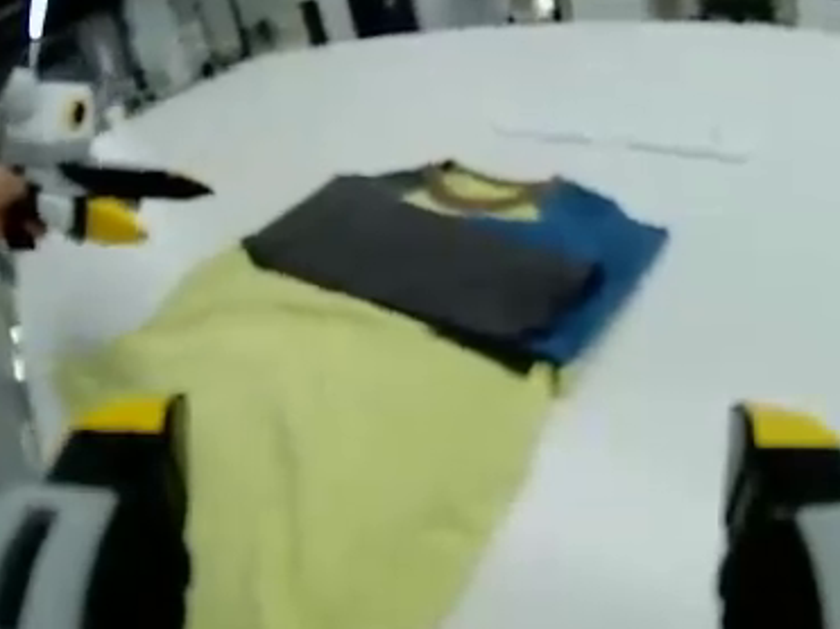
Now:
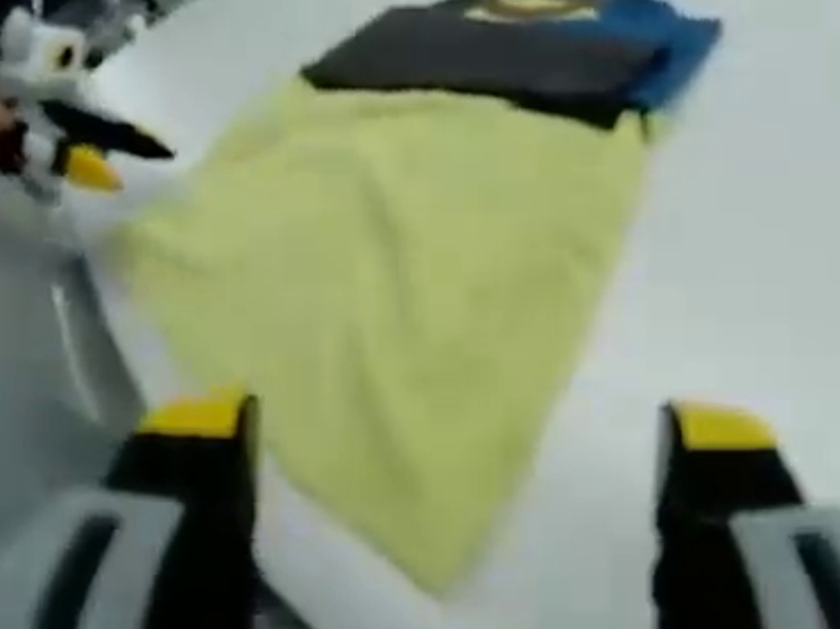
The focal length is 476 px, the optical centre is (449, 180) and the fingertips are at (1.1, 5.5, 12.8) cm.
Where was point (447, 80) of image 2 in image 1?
[372, 292]
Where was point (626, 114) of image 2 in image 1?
[539, 363]
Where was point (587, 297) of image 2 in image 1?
[463, 569]
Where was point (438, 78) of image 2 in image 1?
[363, 288]
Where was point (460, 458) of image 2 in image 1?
out of view
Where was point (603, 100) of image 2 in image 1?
[516, 346]
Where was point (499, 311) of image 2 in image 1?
[378, 570]
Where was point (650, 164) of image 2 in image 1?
[554, 425]
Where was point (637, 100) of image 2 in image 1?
[547, 354]
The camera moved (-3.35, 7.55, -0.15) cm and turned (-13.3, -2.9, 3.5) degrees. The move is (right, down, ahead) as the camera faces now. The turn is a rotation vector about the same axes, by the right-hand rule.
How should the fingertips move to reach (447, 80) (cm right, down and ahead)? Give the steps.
Match in image 1: (372, 292)
Lens distortion: small
Corrected for the turn = (372, 292) rotated by (13.3, 2.9, -3.5) degrees = (402, 183)
Parallax in y = 183 - 80 = 103 px
Pixels from centre = 183 - 180 = 3 px
Depth = (focal length * move down - pixels from centre * move ahead) / parallax = (476 * 7.55 - 3 * (-0.15)) / 103 = (3593.8 - (-0.45)) / 103 = 3594.25 / 103 = 34.9 cm
Right of the camera = (x - centre x) * depth / focal length = (447 - 449) * 34.9 / 476 = -0.1 cm
Down from the camera = (y - centre y) * depth / focal length = (80 - 180) * 34.9 / 476 = -7.3 cm
Offset = (right, down, depth) - fingertips = (-0.1, -7.3, 34.9) - (1.1, 5.5, 12.8) = (-1.2, -12.8, 22.1) cm
If I closed now, would that point be between the fingertips? no
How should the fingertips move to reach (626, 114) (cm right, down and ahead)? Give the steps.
Match in image 1: (539, 363)
Lens distortion: too large to triangulate
Estimated depth ~ 25.5 cm
Right of the camera ~ 10.0 cm
Down from the camera ~ -3.7 cm
Offset = (right, down, depth) - fingertips = (10.0, -3.7, 25.5) - (1.1, 5.5, 12.8) = (8.9, -9.2, 12.7) cm
If I closed now, would that point be between the fingertips? no
